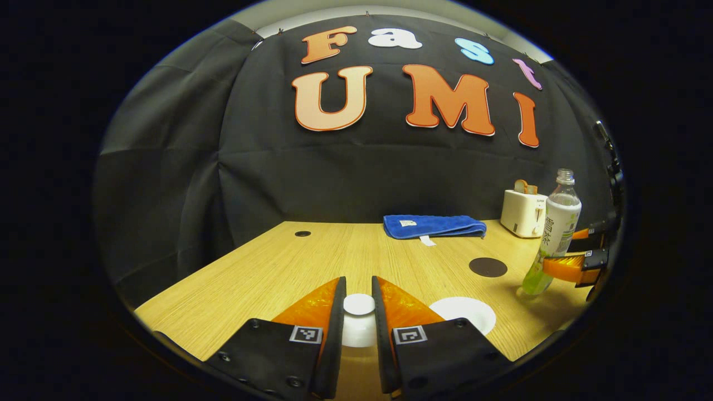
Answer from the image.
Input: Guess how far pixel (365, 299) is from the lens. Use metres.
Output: 0.110 m
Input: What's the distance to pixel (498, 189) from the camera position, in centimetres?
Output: 54.8 cm
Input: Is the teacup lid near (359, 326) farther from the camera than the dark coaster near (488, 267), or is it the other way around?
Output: the dark coaster
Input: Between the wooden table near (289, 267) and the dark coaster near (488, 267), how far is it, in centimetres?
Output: 46.0 cm
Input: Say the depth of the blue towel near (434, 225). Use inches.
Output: 22.3 in
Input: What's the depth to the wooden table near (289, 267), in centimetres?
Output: 36.4 cm
